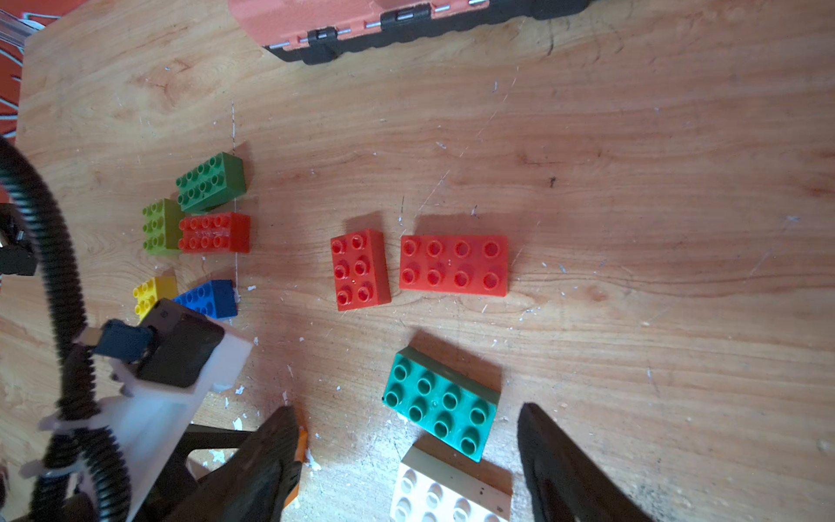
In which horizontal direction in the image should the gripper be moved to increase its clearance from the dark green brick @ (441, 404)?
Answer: left
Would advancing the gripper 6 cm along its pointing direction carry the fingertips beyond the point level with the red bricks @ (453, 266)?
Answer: No.
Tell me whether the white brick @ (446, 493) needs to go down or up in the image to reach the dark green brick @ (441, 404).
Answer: up
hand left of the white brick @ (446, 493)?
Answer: Yes.
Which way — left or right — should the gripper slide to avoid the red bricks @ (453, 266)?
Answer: left
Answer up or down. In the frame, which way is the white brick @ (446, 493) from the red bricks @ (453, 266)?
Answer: down
